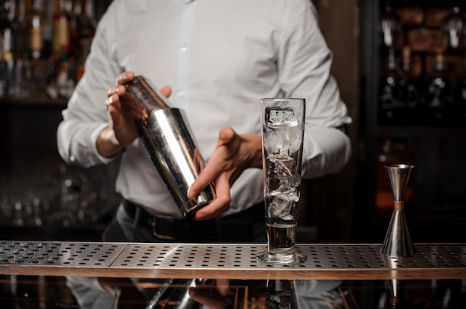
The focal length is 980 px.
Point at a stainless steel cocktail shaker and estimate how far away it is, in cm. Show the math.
Location: (167, 142)
Edges: (134, 77), (199, 206)
Span in pixels = sqrt((199 - 134)^2 + (206 - 77)^2) = 144 px
Real span ≈ 22.6 cm
Depth = focal length * real span / span in pixels = 980 * 22.6 / 144 = 153.8 cm
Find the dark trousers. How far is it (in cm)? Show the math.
Location: (195, 232)
Edges: (106, 229), (265, 228)
Span in pixels = sqrt((265 - 106)^2 + (229 - 228)^2) = 159 px
Real span ≈ 30.4 cm
Depth = focal length * real span / span in pixels = 980 * 30.4 / 159 = 187.4 cm
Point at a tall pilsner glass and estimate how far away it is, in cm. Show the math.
Location: (282, 176)
Edges: (281, 262), (282, 99)
Span in pixels = sqrt((282 - 281)^2 + (262 - 99)^2) = 163 px
Real span ≈ 22.5 cm
Depth = focal length * real span / span in pixels = 980 * 22.5 / 163 = 135.3 cm
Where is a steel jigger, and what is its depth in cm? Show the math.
Location: (398, 218)
Edges: (397, 256), (399, 164)
Span in pixels = sqrt((399 - 397)^2 + (256 - 164)^2) = 92 px
Real span ≈ 13.4 cm
Depth = focal length * real span / span in pixels = 980 * 13.4 / 92 = 142.7 cm
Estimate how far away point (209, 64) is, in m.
1.885
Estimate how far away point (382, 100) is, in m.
2.675
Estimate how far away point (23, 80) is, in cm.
278.0
